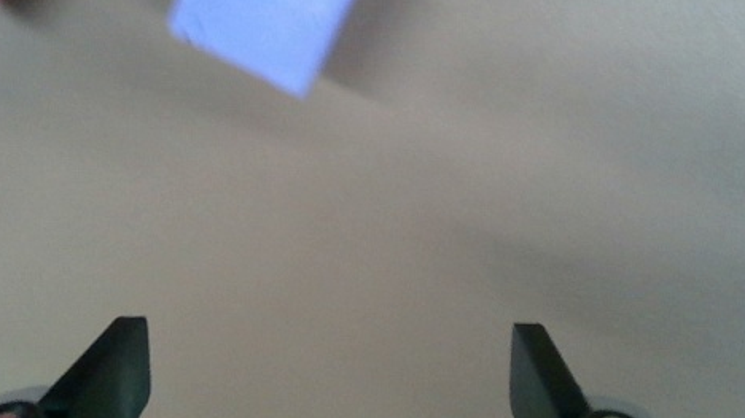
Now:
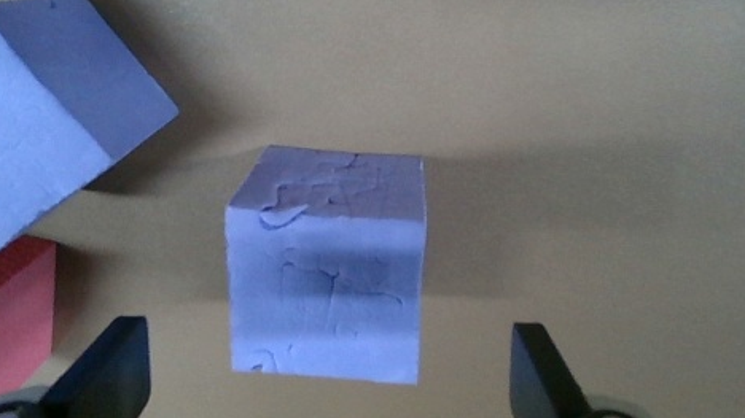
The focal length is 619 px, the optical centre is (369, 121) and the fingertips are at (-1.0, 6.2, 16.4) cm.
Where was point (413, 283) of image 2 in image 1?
[331, 12]
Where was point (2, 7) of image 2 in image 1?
out of view
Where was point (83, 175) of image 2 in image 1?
out of view
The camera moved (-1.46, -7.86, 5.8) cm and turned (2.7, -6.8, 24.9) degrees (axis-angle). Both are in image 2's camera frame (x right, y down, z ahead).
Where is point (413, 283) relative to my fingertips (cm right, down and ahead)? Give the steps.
In image 1: (331, 12)
Lens distortion: small
Without the rotation = (331, 12) rotated by (-2.7, 6.8, -24.9) degrees = (367, 52)
Shift in y = 52 - 283 = -231 px
Pixels from centre = 52 - 121 = -69 px
Depth = (focal length · move down - pixels from centre · move ahead) / shift = (619 · (-7.86) - (-69) · 5.8) / (-231) = (-4865.34 - (-400.2)) / (-231) = -4465.14 / (-231) = 19.3 cm
Right of the camera = (x - centre x) · depth / focal length = (413 - 369) · 19.3 / 619 = 1.4 cm
Down from the camera = (y - centre y) · depth / focal length = (283 - 121) · 19.3 / 619 = 5.1 cm
Offset = (right, down, depth) - fingertips = (1.4, 5.1, 19.3) - (-1.0, 6.2, 16.4) = (2.4, -1.1, 2.9) cm
Would the fingertips close on that exact spot? no
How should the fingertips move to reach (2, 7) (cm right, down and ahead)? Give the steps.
In image 1: out of view, so can't triangulate
Depth ≈ 18.7 cm
Right of the camera = (x - centre x) · depth / focal length = (2 - 369) · 18.7 / 619 = -11.1 cm
Down from the camera = (y - centre y) · depth / focal length = (7 - 121) · 18.7 / 619 = -3.4 cm
Offset = (right, down, depth) - fingertips = (-11.1, -3.4, 18.7) - (-1.0, 6.2, 16.4) = (-10.1, -9.6, 2.3) cm
Would the fingertips close on that exact spot? no
